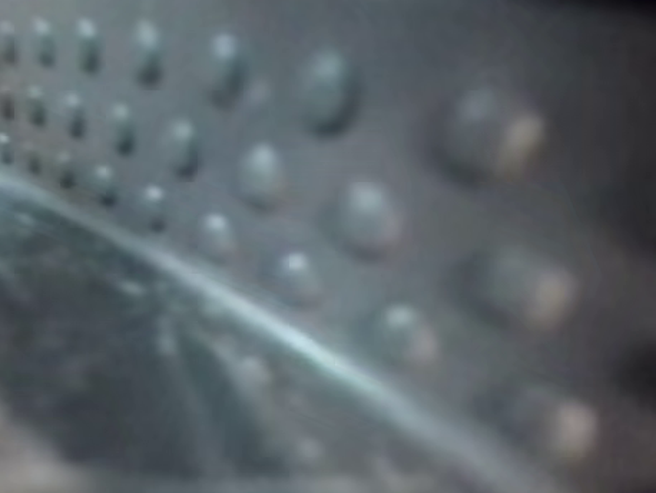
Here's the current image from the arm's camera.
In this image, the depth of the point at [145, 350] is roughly 75 millimetres.
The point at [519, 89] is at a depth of 59 millimetres.
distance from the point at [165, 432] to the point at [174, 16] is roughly 72 millimetres
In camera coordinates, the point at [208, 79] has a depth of 79 millimetres.
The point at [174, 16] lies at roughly 79 millimetres from the camera.
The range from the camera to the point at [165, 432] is 63 millimetres.
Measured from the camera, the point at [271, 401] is 71 millimetres away.
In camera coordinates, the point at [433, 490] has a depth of 64 millimetres.
